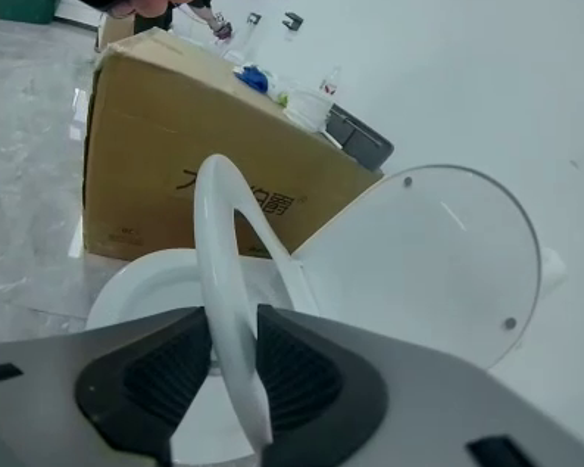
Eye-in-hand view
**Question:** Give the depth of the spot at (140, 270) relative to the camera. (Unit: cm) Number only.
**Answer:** 31.4

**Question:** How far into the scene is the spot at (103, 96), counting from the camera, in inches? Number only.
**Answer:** 10.4

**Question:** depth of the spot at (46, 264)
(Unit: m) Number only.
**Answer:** 0.436

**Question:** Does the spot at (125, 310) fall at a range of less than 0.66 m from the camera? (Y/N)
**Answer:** Y

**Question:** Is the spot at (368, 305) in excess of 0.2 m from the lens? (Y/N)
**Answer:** Y

